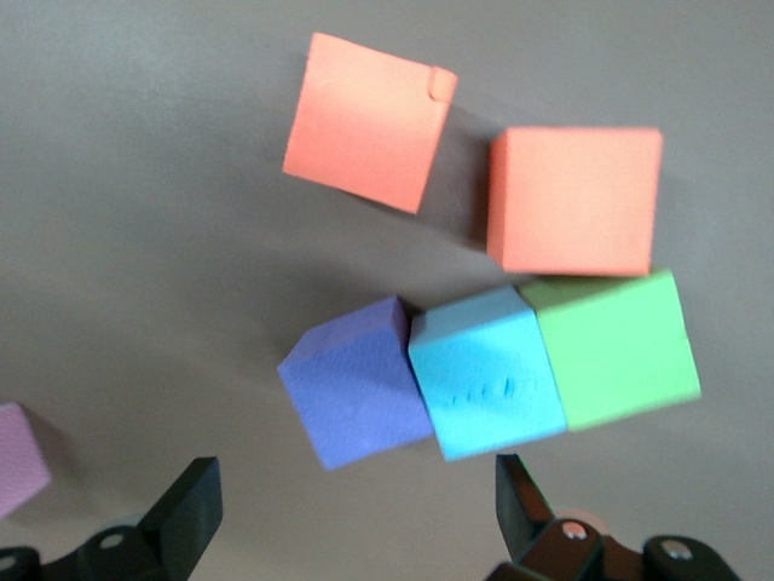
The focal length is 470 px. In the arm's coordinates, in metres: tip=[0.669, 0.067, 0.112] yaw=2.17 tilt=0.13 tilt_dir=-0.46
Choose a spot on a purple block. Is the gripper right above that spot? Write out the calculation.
Purple block: pixel (347, 378)
Going straight down, the gripper lands at: (380, 396)
Error right in the picture ≈ -0.015 m
Error up in the picture ≈ 0.009 m
Picture right, in the arm's axes = (cos(yaw), sin(yaw)) = (cos(2.17), sin(2.17)) = (-0.564, 0.826)
Picture up, in the arm's axes = (-sin(yaw), cos(yaw)) = (-0.826, -0.564)
Move = error right * picture right + error up * picture up = -0.015 * (-0.564, 0.826) + 0.009 * (-0.826, -0.564) = (0.001, -0.017) m
Goal = tip + move = (0.669, 0.067) + (0.001, -0.017) = (0.670, 0.050) m
Length of the move = sqrt(0.001^2 + (-0.017)^2) = 0.017 m
Lined up (within 0.02 m)? 0.017 < 0.02, so yes
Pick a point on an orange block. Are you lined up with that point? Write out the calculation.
Orange block: pixel (371, 111)
Going straight down, the gripper lands at: (380, 396)
Error right in the picture ≈ -0.002 m
Error up in the picture ≈ 0.127 m
Picture right, in the arm's axes = (cos(yaw), sin(yaw)) = (cos(2.17), sin(2.17)) = (-0.564, 0.826)
Picture up, in the arm's axes = (-sin(yaw), cos(yaw)) = (-0.826, -0.564)
Move = error right * picture right + error up * picture up = -0.002 * (-0.564, 0.826) + 0.127 * (-0.826, -0.564) = (-0.104, -0.073) m
Goal = tip + move = (0.669, 0.067) + (-0.104, -0.073) = (0.565, -0.006) m
Length of the move = sqrt((-0.104)^2 + (-0.073)^2) = 0.127 m
Lined up (within 0.02 m)? 0.127 >= 0.02, so no
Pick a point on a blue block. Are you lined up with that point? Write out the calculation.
Blue block: pixel (477, 350)
Going straight down, the gripper lands at: (380, 396)
Error right in the picture ≈ 0.044 m
Error up in the picture ≈ 0.024 m
Picture right, in the arm's axes = (cos(yaw), sin(yaw)) = (cos(2.17), sin(2.17)) = (-0.564, 0.826)
Picture up, in the arm's axes = (-sin(yaw), cos(yaw)) = (-0.826, -0.564)
Move = error right * picture right + error up * picture up = 0.044 * (-0.564, 0.826) + 0.024 * (-0.826, -0.564) = (-0.045, 0.023) m
Goal = tip + move = (0.669, 0.067) + (-0.045, 0.023) = (0.624, 0.090) m
Length of the move = sqrt((-0.045)^2 + 0.023^2) = 0.051 m
Lined up (within 0.02 m)? 0.051 >= 0.02, so no
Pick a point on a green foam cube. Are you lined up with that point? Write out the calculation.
Green foam cube: pixel (613, 332)
Going straight down, the gripper lands at: (380, 396)
Error right in the picture ≈ 0.102 m
Error up in the picture ≈ 0.034 m
Picture right, in the arm's axes = (cos(yaw), sin(yaw)) = (cos(2.17), sin(2.17)) = (-0.564, 0.826)
Picture up, in the arm's axes = (-sin(yaw), cos(yaw)) = (-0.826, -0.564)
Move = error right * picture right + error up * picture up = 0.102 * (-0.564, 0.826) + 0.034 * (-0.826, -0.564) = (-0.086, 0.065) m
Goal = tip + move = (0.669, 0.067) + (-0.086, 0.065) = (0.583, 0.132) m
Length of the move = sqrt((-0.086)^2 + 0.065^2) = 0.108 m
Lined up (within 0.02 m)? 0.108 >= 0.02, so no
